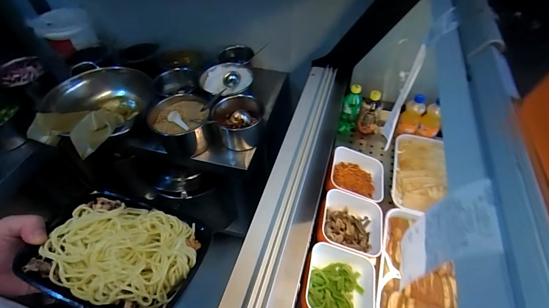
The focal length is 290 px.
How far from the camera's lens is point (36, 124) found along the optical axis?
87.2cm

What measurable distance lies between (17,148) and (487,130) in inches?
47.81

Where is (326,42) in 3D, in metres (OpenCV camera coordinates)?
(0.221, -0.471, 1.246)

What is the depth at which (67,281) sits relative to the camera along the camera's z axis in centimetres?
33.7

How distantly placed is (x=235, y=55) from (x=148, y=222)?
0.913 metres

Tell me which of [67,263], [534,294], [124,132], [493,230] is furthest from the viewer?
[124,132]

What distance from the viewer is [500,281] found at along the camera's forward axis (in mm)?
167

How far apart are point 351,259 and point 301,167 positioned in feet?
0.823

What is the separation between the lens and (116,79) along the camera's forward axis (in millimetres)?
1060

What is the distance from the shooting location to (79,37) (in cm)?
119.1

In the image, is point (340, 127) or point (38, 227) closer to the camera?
point (38, 227)

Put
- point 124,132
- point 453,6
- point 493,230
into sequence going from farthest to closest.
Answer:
point 124,132 → point 453,6 → point 493,230

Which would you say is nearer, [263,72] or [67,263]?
[67,263]

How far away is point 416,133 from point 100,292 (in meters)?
1.008

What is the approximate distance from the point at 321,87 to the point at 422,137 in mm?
388

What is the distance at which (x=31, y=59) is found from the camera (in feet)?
3.547

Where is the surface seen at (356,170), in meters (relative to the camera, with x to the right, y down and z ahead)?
(0.247, 0.050, 0.886)

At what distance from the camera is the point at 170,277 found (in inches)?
13.35

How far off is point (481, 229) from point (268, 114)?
2.796 ft

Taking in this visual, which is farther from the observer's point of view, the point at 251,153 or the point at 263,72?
the point at 263,72

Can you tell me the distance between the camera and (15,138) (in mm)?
950

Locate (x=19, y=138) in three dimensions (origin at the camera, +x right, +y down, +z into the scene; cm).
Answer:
(-82.8, -4.9, 95.4)

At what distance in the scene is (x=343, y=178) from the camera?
2.858ft
